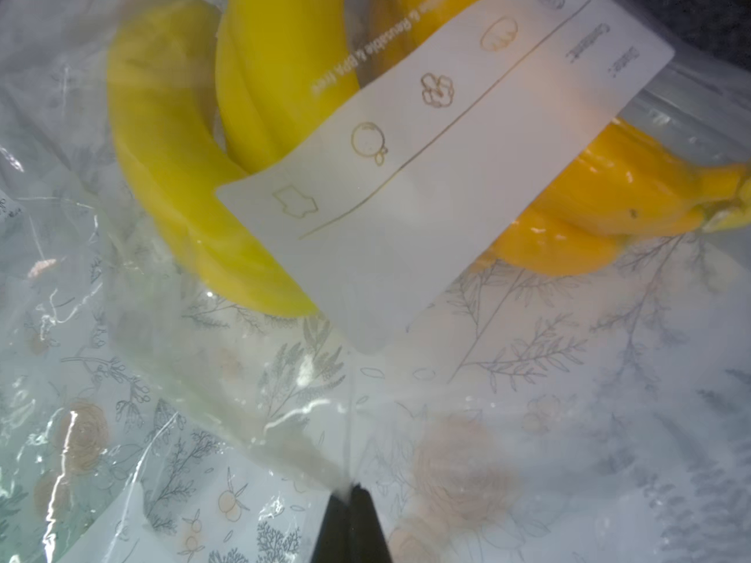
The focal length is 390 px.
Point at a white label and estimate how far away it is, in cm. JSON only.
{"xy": [382, 206], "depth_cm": 11.9}
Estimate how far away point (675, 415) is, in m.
0.156
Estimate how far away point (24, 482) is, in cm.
24.5
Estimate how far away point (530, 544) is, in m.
0.165
